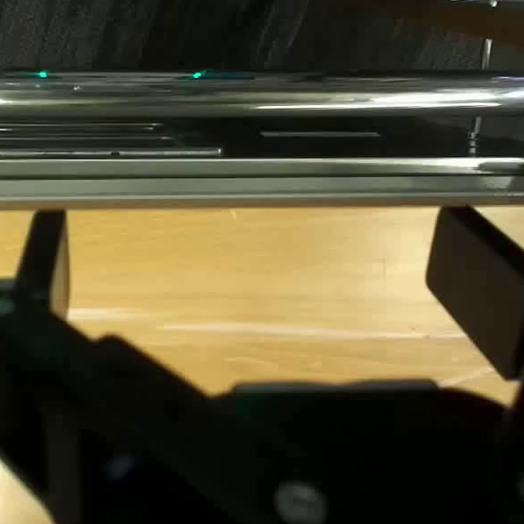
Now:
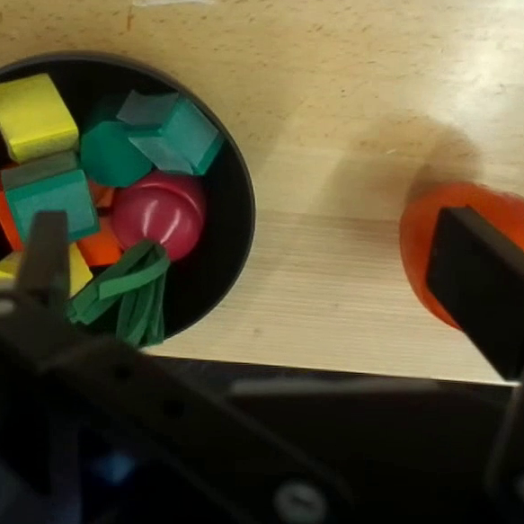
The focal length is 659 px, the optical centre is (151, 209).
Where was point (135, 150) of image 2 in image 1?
out of view
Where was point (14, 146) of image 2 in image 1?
out of view
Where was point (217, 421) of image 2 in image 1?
on the gripper
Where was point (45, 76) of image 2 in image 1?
out of view
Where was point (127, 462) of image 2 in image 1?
on the gripper
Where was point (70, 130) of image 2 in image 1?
out of view
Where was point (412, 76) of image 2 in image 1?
out of view
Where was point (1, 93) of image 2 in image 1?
out of view
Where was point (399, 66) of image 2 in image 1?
out of view
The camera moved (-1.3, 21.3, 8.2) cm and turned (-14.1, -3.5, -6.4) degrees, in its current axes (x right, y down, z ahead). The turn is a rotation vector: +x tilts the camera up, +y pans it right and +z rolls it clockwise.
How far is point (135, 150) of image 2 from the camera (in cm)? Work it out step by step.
In image 1: out of view, so can't triangulate
Depth by eye ≈ 33.7 cm
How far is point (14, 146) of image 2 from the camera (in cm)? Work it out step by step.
In image 1: out of view, so can't triangulate
Depth by eye ≈ 32.1 cm
